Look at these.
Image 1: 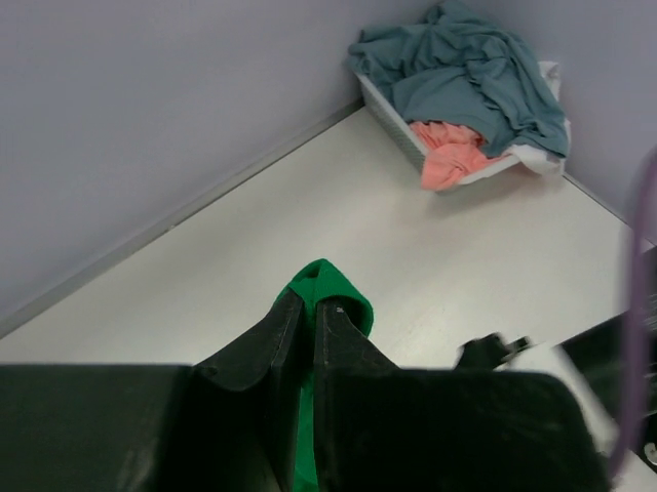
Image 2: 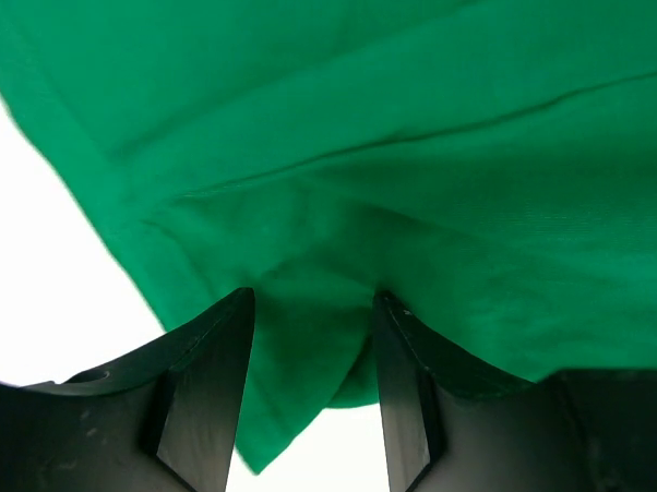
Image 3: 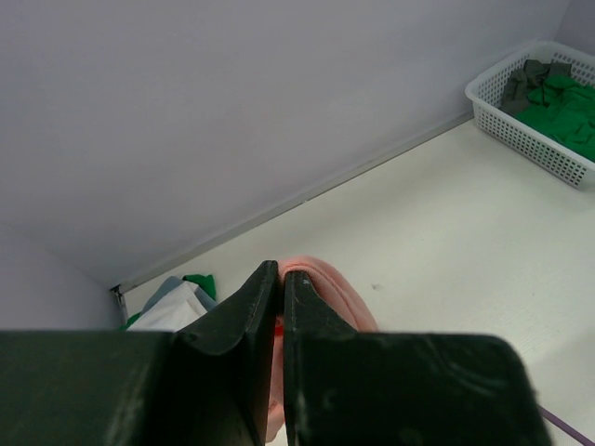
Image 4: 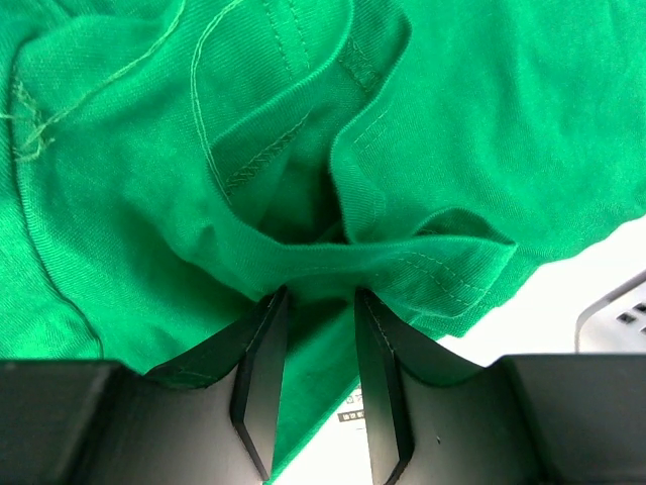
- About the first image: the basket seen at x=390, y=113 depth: 0.70 meters.
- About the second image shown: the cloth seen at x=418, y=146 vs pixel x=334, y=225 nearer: The cloth seen at x=418, y=146.
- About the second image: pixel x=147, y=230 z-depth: 0.17 meters.
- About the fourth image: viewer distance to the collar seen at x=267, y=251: 0.13 meters.
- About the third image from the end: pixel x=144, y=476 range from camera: 0.07 meters.
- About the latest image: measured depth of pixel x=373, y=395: 0.09 meters.
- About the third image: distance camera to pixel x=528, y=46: 0.82 meters.
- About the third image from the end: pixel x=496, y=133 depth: 0.11 meters.
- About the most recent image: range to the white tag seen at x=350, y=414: 0.20 meters.
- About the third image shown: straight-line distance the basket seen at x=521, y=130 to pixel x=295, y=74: 0.46 meters.
